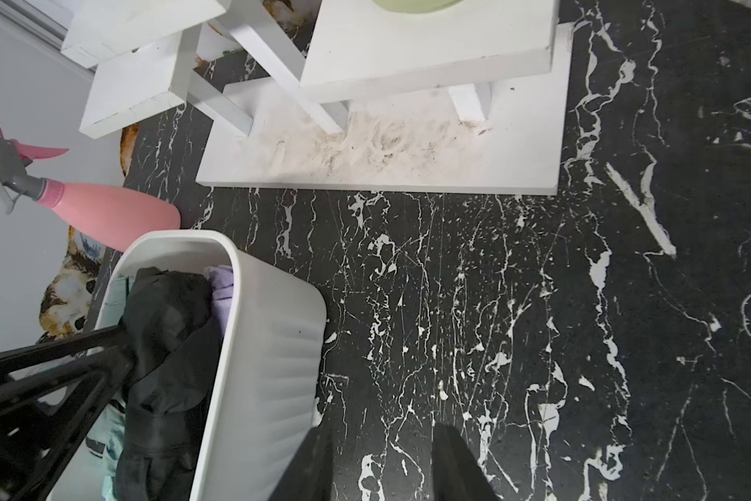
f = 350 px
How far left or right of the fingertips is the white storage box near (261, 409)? Left by 9.2 cm.
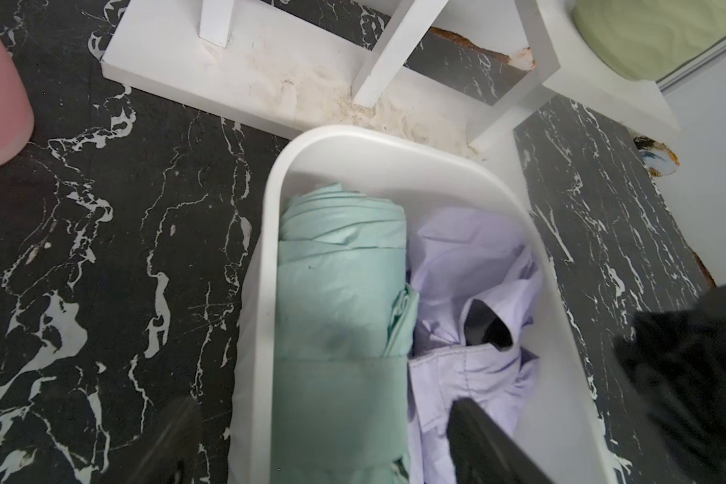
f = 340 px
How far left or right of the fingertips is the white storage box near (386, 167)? Right by 3.3 cm.
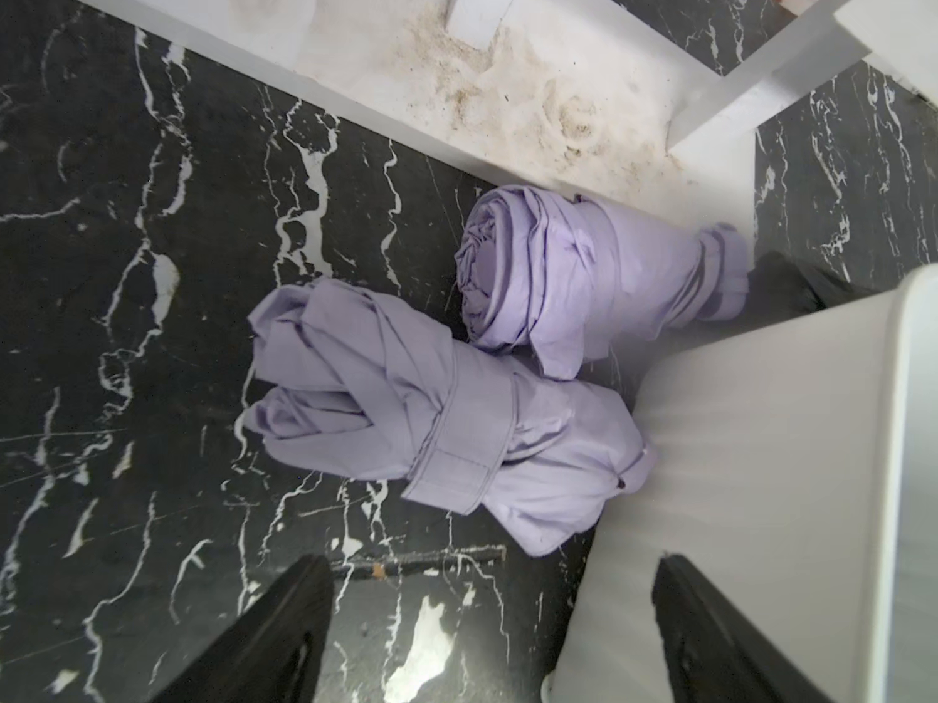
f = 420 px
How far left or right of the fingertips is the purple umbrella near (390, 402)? Left by 3.6 cm.
